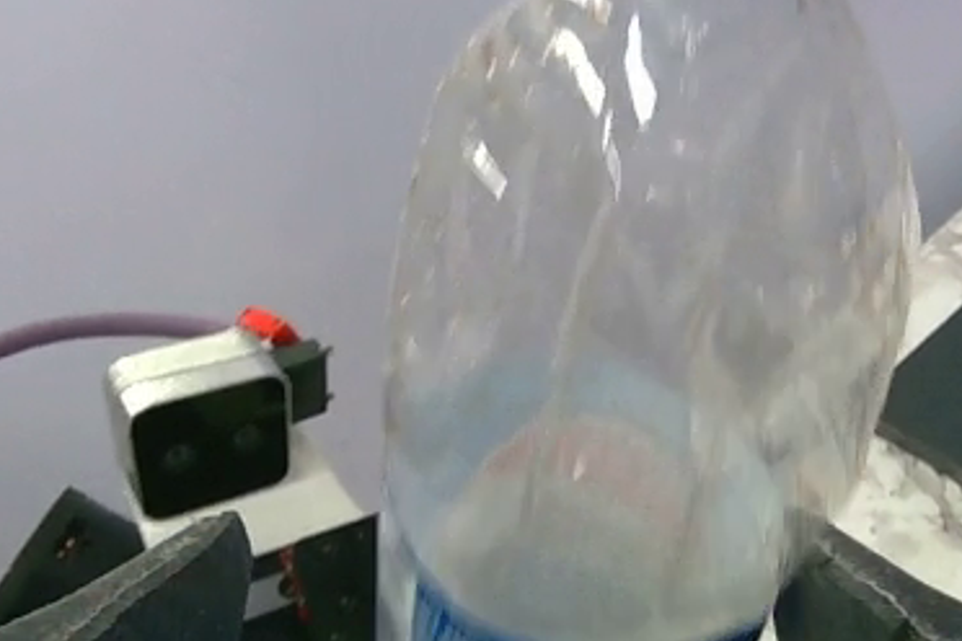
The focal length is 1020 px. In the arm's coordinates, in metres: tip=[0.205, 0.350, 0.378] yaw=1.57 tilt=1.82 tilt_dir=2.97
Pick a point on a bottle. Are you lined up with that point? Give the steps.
Bottle: pixel (665, 223)
Where the gripper would land if it went straight down: below the image
Offset right in the image ≈ 0.047 m
Offset up in the image ≈ -0.021 m (measured parallel to the ground, though from here the point appears above the landing spot)
Image right, in the arm's axes = (cos(yaw), sin(yaw)) = (cos(1.57), sin(1.57)) = (0.001, 1.000)
Image up, in the arm's axes = (-sin(yaw), cos(yaw)) = (-1.000, 0.001)
Move = offset right × image right + offset up × image up = 0.047 × (0.001, 1.000) + (-0.021) × (-1.000, 0.001) = (0.021, 0.047) m
New position = tip + move = (0.205, 0.350) + (0.021, 0.047) = (0.226, 0.397) m
Distance to move = √(0.021² + 0.047²) = 0.051 m
Lined up (within 0.02 m)? 0.051 ≥ 0.02, so no
